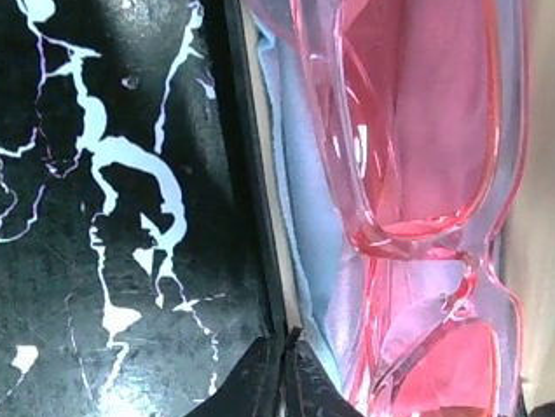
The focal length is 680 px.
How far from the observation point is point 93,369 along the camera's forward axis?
0.150m

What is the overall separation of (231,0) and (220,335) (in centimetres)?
7.6

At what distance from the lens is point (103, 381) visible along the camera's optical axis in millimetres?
152

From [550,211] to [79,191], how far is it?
100 millimetres

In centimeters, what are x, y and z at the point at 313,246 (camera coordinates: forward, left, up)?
(12.9, -0.7, -0.7)

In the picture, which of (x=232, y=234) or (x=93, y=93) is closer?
(x=93, y=93)

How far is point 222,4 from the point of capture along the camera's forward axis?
0.124 metres

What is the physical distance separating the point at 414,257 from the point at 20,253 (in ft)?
0.252

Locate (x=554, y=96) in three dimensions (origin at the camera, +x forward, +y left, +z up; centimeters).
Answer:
(14.0, -5.6, 2.3)

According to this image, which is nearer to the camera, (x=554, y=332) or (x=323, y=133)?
(x=323, y=133)

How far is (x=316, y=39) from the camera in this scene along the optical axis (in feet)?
0.378

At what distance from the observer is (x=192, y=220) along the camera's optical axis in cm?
14.2

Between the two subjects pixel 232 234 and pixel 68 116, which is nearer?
pixel 68 116

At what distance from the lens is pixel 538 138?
14.3 centimetres

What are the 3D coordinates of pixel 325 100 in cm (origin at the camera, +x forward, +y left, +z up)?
(11.9, -0.8, 1.8)

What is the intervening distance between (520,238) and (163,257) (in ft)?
0.260

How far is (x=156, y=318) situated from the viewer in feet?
0.492

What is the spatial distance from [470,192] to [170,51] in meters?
0.062

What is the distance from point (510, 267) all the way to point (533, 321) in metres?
0.018

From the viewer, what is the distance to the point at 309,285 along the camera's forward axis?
133mm

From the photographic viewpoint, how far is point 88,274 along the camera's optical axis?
5.46 inches
